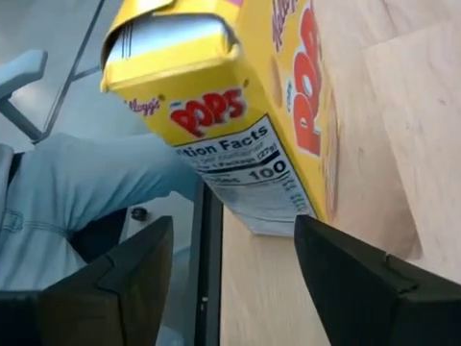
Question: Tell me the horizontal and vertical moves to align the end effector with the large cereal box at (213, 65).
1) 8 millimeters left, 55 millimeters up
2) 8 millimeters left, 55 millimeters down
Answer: 1

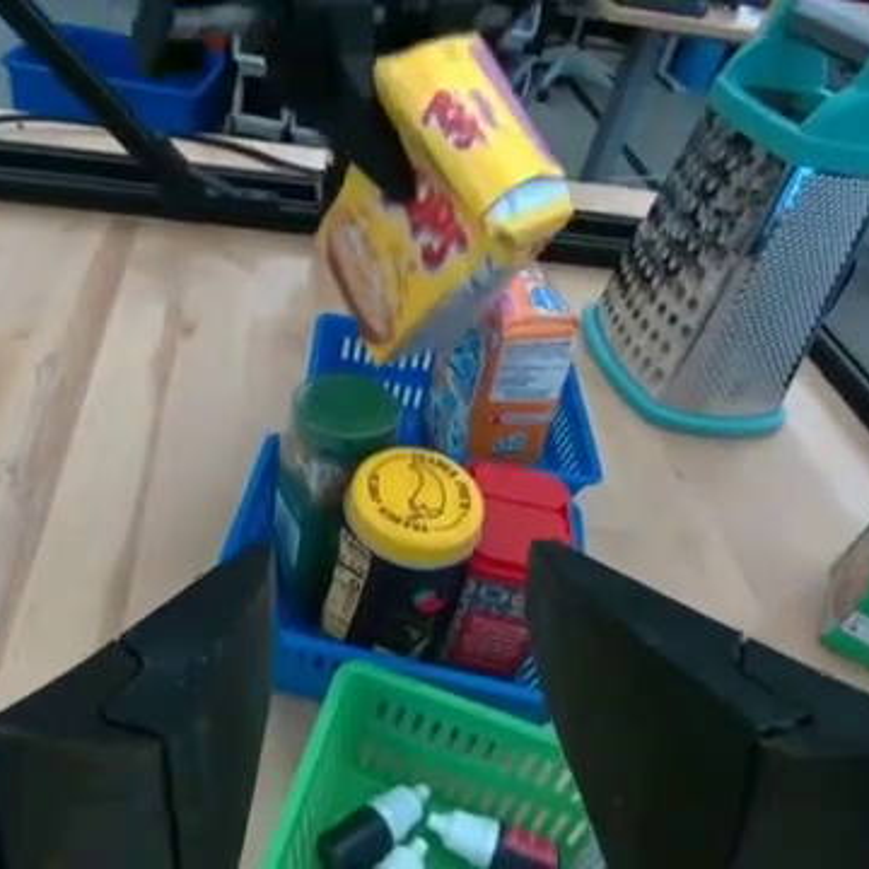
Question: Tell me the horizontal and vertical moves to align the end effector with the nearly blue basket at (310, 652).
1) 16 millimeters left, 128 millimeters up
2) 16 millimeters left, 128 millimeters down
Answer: 2

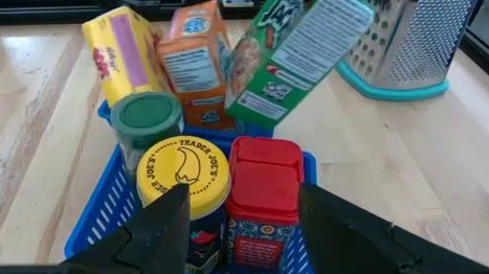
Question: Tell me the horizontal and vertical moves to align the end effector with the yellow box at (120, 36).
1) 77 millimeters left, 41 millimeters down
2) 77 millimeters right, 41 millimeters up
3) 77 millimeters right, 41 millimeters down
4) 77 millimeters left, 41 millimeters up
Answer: 4

